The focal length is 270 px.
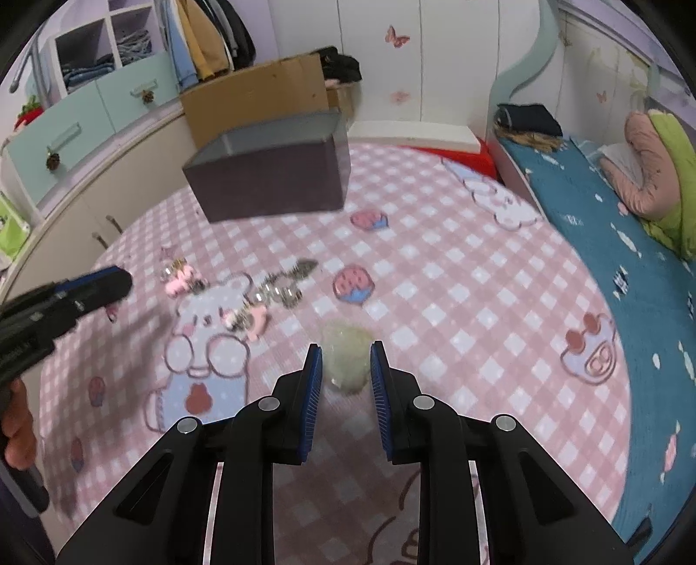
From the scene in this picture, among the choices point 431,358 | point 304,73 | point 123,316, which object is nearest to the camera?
point 431,358

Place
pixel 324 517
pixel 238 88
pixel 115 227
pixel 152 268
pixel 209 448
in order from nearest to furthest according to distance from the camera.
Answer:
pixel 209 448 < pixel 324 517 < pixel 152 268 < pixel 115 227 < pixel 238 88

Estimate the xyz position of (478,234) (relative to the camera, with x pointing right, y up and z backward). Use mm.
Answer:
(107, 44, -191)

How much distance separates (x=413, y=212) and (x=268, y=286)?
5.20 inches

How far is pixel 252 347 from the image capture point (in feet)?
0.51

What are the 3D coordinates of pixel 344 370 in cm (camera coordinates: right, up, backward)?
(0.0, -4.0, -13.1)

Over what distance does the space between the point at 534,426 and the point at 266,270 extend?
0.664ft

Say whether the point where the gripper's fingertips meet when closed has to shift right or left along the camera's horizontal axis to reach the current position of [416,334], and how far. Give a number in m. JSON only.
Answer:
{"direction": "right", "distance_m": 0.040}

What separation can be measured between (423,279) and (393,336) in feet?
0.15

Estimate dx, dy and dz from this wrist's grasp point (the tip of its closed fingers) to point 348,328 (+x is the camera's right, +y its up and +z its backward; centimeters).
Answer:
(0.1, 1.5, -1.6)

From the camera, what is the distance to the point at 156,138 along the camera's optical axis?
0.64m

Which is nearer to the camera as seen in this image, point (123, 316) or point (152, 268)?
point (123, 316)

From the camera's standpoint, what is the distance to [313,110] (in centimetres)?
78.3

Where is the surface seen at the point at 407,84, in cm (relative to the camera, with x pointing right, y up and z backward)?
(33.3, 107.2, -107.3)

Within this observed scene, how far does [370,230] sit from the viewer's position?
20.7 cm

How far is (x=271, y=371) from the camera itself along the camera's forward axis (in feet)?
0.47

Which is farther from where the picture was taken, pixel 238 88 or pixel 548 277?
pixel 238 88

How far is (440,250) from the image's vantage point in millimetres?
185

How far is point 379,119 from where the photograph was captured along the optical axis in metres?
1.27

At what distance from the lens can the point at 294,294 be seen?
17.6cm

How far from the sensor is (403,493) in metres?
0.10

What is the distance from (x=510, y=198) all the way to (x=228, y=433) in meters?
0.28

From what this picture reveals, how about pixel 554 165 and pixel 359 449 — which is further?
pixel 554 165

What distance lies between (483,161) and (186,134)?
1.25 metres

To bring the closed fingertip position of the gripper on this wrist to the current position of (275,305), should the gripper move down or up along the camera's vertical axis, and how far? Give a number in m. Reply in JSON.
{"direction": "up", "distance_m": 0.026}

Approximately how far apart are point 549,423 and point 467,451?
0.09 meters

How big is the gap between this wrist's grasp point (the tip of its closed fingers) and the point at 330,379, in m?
0.01
